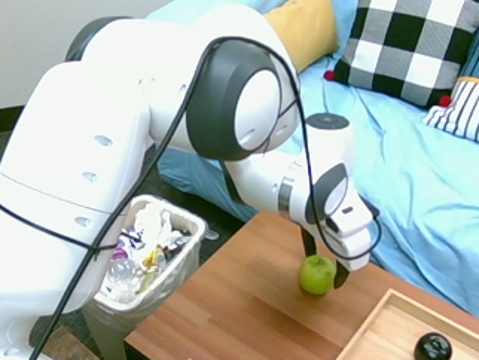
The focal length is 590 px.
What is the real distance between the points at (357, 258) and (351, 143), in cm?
19.4
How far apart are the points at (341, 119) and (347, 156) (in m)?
0.059
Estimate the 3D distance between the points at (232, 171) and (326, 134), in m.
0.151
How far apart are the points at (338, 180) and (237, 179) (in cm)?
15.0
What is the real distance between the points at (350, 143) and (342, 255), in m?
0.199
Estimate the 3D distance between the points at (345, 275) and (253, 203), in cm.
27.2
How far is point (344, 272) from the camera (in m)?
1.066
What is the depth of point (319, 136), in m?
0.881
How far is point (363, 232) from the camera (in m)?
0.969
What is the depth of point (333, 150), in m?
0.881
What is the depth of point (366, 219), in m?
0.957
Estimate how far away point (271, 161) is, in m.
0.892
